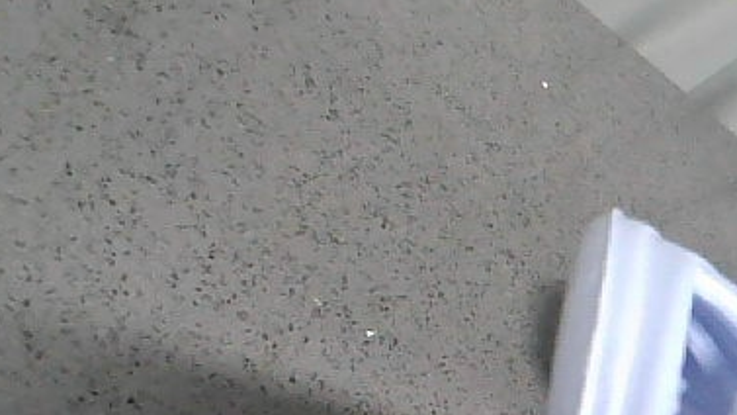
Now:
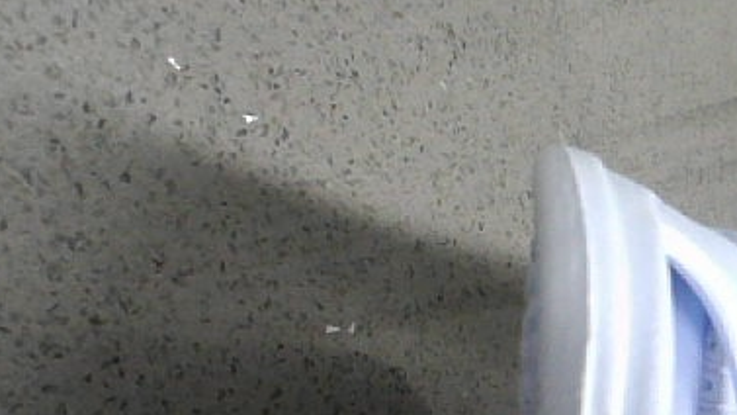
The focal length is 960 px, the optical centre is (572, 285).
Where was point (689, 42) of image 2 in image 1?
[720, 237]
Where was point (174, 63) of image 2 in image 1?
[316, 301]
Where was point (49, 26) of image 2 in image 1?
[238, 286]
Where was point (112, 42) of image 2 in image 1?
[276, 291]
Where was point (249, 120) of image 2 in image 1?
[368, 334]
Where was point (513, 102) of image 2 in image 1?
hidden
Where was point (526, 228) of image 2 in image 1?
hidden
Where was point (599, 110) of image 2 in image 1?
hidden
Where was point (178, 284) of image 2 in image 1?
out of view
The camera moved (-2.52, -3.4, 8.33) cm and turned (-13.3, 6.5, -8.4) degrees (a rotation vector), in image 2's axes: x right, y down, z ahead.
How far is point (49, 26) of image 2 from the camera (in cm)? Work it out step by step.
Same point in image 1: (238, 286)
Lens distortion: too large to triangulate
Depth by eye ~ 21.4 cm
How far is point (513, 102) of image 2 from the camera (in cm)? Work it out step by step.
Same point in image 1: hidden, so can't triangulate
Depth by eye ~ 38.1 cm
